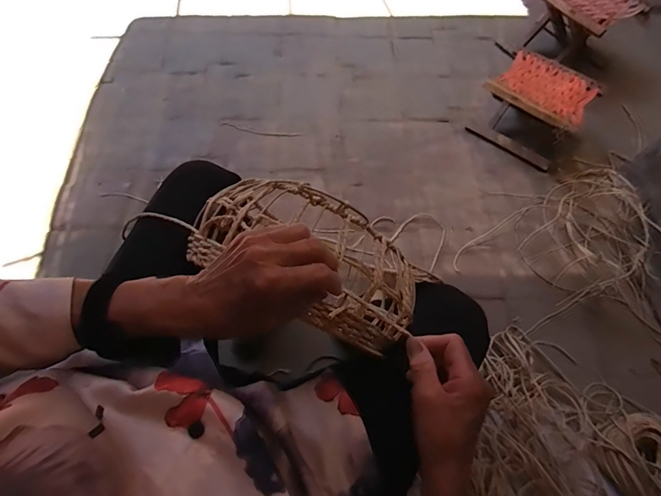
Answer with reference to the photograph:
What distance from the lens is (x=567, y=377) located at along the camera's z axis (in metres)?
0.992

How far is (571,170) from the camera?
125.9 centimetres

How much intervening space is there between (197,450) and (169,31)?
1.607 meters

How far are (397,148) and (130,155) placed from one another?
0.818 m

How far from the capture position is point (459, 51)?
1448 millimetres

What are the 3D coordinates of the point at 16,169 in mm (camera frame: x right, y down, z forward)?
(-1225, -304, 1521)

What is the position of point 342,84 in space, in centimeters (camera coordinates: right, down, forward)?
(4.3, -57.6, 136.9)

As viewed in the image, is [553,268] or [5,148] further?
[5,148]

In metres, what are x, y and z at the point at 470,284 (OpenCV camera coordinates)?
(0.373, 0.097, 1.040)

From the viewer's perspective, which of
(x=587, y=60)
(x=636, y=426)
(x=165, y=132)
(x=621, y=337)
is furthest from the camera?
(x=587, y=60)

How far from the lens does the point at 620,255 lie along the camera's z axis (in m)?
1.115

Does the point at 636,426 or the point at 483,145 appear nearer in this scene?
the point at 636,426

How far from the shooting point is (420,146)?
4.030 feet

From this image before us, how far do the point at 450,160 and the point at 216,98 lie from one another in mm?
799

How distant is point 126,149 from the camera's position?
1194 mm

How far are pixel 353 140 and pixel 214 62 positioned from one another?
61.1cm

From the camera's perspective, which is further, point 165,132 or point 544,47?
point 544,47

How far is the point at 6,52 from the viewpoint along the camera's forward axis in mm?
1482

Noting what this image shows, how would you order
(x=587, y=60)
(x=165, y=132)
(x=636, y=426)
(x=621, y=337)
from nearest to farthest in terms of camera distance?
(x=636, y=426), (x=621, y=337), (x=165, y=132), (x=587, y=60)

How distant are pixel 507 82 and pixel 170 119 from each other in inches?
40.63

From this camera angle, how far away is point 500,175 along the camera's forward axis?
3.969 ft

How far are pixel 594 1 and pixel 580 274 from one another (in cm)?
93.0

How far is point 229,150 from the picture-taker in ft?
3.737
